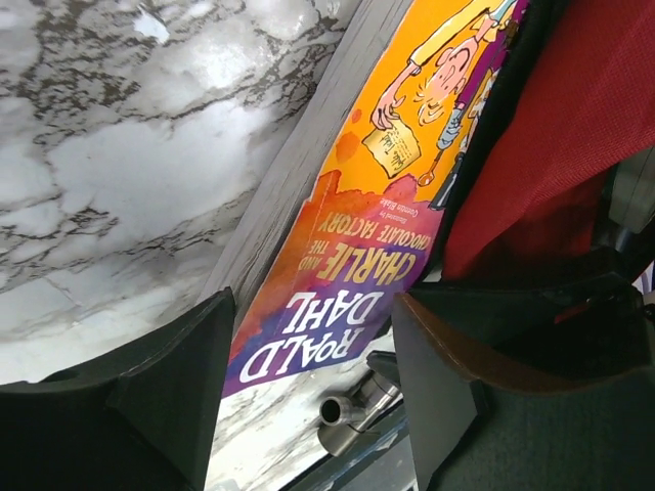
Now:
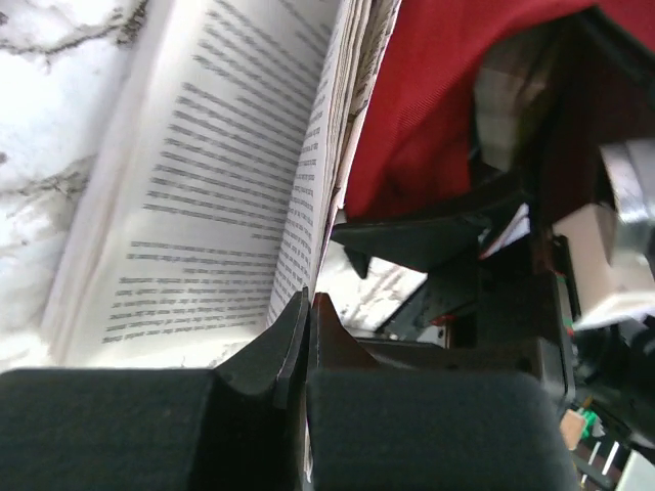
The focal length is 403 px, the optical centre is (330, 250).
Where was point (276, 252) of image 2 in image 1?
hidden
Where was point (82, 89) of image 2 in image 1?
[200, 152]
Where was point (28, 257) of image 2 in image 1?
[125, 310]
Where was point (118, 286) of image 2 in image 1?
hidden
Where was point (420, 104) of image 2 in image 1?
[568, 182]
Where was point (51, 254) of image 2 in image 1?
[147, 307]
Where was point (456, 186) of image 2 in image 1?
[575, 251]
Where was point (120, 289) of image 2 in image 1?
hidden
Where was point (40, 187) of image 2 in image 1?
[145, 247]
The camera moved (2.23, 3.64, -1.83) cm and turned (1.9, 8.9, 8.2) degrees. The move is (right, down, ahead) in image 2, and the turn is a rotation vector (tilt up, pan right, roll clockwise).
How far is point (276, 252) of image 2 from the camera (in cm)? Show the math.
Same point in image 1: hidden, so can't triangulate
Estimated depth ~ 25.3 cm
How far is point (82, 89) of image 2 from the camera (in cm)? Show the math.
Same point in image 1: (200, 152)
Lens distortion: small
Corrected for the turn = (200, 152) rotated by (-1.9, -8.9, -8.2) degrees = (115, 185)
Parallax in y = 185 - 89 = 96 px
Pixels from centre = 185 - 250 = -65 px
Depth = (focal length * move down - pixels from centre * move ahead) / parallax = (403 * 3.64 - (-65) * (-1.83)) / 96 = (1466.92 - 118.95) / 96 = 1347.97 / 96 = 14.0 cm
